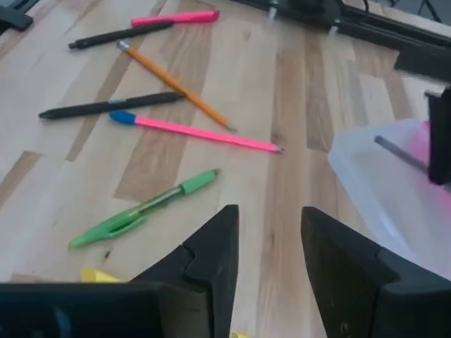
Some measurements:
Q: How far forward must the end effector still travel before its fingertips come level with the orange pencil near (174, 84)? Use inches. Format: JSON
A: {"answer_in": 11.1}
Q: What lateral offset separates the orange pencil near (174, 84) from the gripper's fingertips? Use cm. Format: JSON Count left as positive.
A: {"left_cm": 8.7}
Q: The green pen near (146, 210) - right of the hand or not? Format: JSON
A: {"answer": false}
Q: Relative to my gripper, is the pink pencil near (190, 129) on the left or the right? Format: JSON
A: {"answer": "left"}
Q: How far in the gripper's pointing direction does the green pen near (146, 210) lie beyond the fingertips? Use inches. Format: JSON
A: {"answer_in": 5.6}
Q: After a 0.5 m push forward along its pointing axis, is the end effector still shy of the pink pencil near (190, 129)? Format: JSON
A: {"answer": false}
